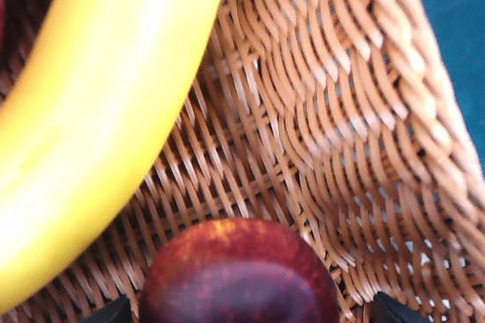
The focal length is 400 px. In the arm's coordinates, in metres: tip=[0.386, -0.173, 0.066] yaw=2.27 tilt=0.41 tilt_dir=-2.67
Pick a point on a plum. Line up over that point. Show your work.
Plum: at (240, 319)
Where the gripper would land: (256, 305)
Gap right in the picture ≈ -0.007 m
Gap up in the picture ≈ 0.003 m
Picture right, in the arm's axes = (cos(yaw), sin(yaw)) = (cos(2.27), sin(2.27)) = (-0.644, 0.765)
Picture up, in the arm's axes = (-sin(yaw), cos(yaw)) = (-0.765, -0.644)
Move = gap right * picture right + gap up * picture up = -0.007 * (-0.644, 0.765) + 0.003 * (-0.765, -0.644) = (0.002, -0.007) m
Goal = tip + move = (0.386, -0.173) + (0.002, -0.007) = (0.388, -0.180) m
Length of the move = sqrt(0.002^2 + (-0.007)^2) = 0.007 m
Lined up already (within 0.02 m)? 0.007 < 0.02, so yes
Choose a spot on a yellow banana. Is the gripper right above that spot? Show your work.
Yellow banana: at (73, 157)
Where the gripper would land: (256, 305)
Gap right in the picture ≈ -0.048 m
Gap up in the picture ≈ 0.042 m
Picture right, in the arm's axes = (cos(yaw), sin(yaw)) = (cos(2.27), sin(2.27)) = (-0.644, 0.765)
Picture up, in the arm's axes = (-sin(yaw), cos(yaw)) = (-0.765, -0.644)
Move = gap right * picture right + gap up * picture up = -0.048 * (-0.644, 0.765) + 0.042 * (-0.765, -0.644) = (-0.001, -0.064) m
Goal = tip + move = (0.386, -0.173) + (-0.001, -0.064) = (0.385, -0.237) m
Length of the move = sqrt((-0.001)^2 + (-0.064)^2) = 0.064 m
Lined up (within 0.02 m)? 0.064 >= 0.02, so no
